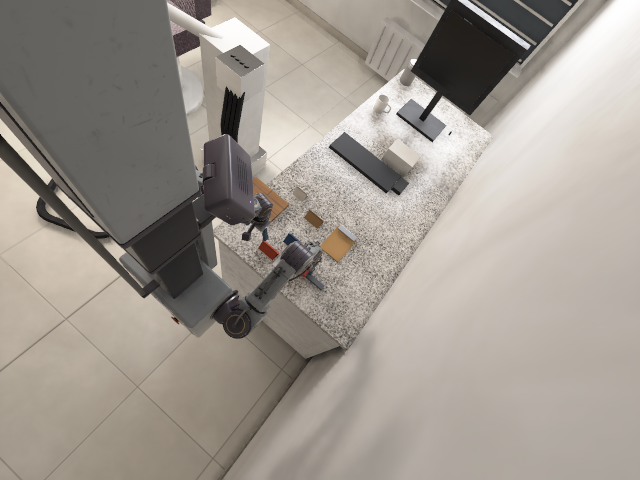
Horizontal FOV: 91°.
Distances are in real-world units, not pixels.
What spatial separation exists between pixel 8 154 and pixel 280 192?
1283 mm

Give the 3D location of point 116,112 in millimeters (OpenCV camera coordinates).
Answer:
(-201, -126, 312)

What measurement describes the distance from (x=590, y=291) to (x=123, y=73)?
591mm

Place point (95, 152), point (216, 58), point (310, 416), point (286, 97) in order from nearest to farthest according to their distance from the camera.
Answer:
point (95, 152) < point (310, 416) < point (216, 58) < point (286, 97)

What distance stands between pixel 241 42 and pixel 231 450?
89.80 inches

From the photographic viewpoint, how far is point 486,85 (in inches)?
65.75

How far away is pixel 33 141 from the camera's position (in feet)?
0.994

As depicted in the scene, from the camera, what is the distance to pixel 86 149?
0.314m

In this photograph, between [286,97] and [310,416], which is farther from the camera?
[286,97]

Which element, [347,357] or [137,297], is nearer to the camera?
[347,357]

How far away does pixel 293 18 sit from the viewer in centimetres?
363.5

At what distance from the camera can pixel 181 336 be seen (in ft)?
6.594

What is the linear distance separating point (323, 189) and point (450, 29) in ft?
3.379

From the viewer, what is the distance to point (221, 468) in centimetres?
178.5

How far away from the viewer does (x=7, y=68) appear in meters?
0.221

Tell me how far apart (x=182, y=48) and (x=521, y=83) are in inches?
113.54

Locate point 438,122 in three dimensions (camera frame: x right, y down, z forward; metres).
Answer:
(0.786, -0.779, 2.094)

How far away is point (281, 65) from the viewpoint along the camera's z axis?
10.707ft

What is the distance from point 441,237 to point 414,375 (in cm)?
82.7

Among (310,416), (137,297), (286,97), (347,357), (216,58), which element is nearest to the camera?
(310,416)

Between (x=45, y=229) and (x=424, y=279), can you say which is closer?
(x=424, y=279)

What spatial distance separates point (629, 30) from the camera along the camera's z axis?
1.162 meters

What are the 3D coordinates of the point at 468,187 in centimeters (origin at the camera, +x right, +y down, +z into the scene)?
(78.0, -27.6, 165.8)
